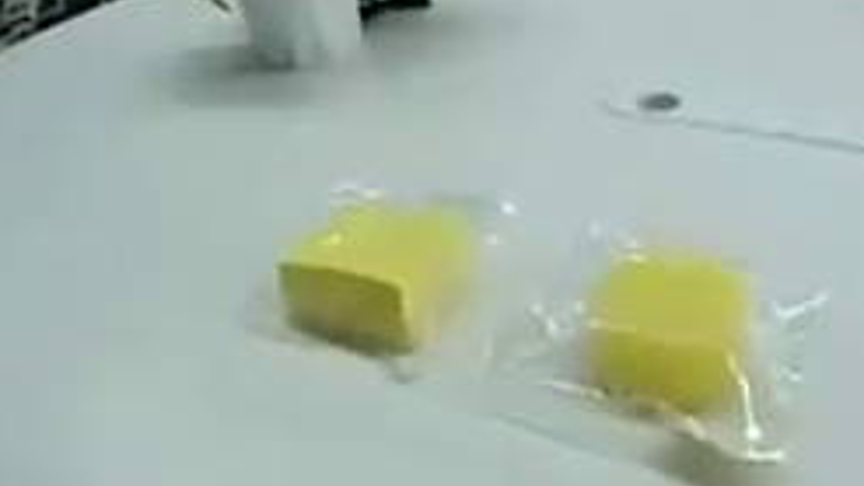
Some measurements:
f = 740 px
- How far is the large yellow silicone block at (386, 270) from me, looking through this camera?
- around 38.0 cm
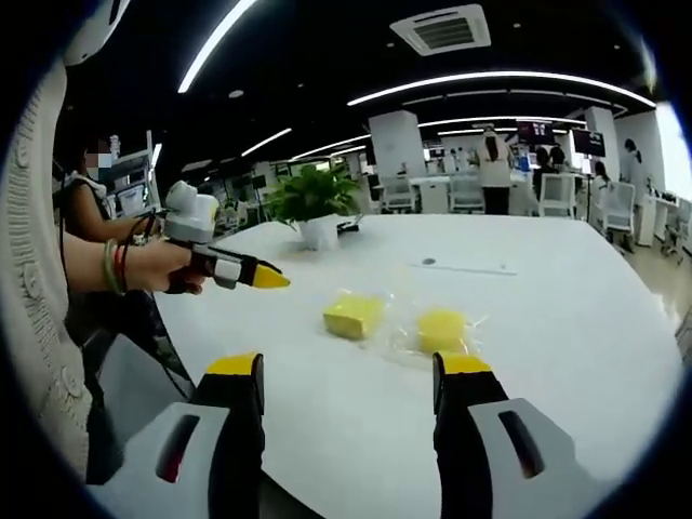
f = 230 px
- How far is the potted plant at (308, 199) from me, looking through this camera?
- around 77.8 cm
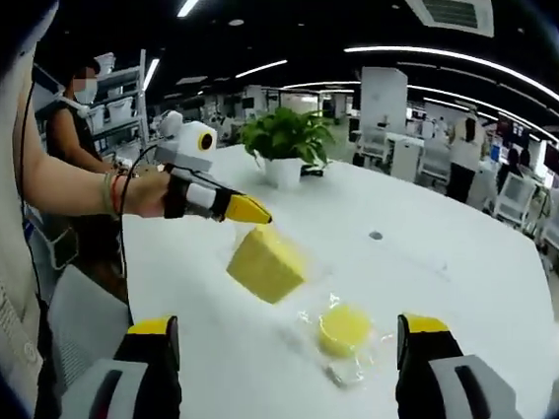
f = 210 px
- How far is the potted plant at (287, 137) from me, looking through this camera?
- around 70.1 cm
